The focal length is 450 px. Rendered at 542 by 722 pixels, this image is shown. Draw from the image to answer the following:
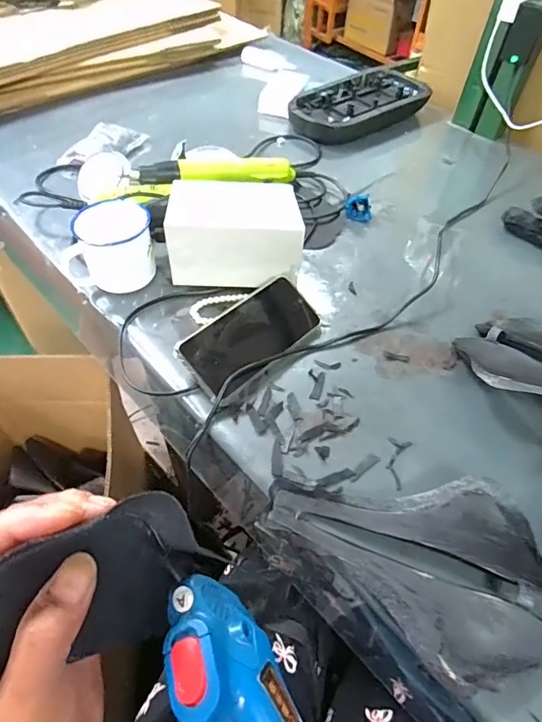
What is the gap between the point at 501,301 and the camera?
0.585 metres

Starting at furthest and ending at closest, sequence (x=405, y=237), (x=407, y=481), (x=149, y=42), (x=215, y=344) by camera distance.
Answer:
(x=149, y=42)
(x=405, y=237)
(x=215, y=344)
(x=407, y=481)

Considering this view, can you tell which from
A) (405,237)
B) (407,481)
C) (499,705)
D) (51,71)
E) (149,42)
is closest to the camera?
(499,705)

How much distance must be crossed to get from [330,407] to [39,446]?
2.816 ft

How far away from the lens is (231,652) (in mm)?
188

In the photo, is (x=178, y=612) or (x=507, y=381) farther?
(x=507, y=381)

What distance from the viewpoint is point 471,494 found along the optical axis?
1.297 feet

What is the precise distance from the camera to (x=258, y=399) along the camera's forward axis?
47.4 cm

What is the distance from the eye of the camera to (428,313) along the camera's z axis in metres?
0.560

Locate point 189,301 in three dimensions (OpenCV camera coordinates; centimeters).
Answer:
(-10.1, -7.4, 55.8)

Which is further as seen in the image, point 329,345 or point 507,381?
point 329,345

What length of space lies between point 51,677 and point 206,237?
0.444 m

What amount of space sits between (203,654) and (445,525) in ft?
0.913

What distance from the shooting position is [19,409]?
99.9cm

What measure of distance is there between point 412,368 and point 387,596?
0.824 ft

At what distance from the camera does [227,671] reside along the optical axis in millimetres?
180

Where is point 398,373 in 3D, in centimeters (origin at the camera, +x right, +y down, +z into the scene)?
(14.4, 1.5, 51.0)

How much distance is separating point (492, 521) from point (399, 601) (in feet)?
0.369

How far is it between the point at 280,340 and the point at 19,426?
780 mm

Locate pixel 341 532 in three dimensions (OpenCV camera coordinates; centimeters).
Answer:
(6.2, 14.9, 39.2)

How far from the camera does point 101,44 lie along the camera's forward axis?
889 millimetres

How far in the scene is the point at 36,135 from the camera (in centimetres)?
80.5

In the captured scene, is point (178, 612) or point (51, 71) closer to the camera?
point (178, 612)
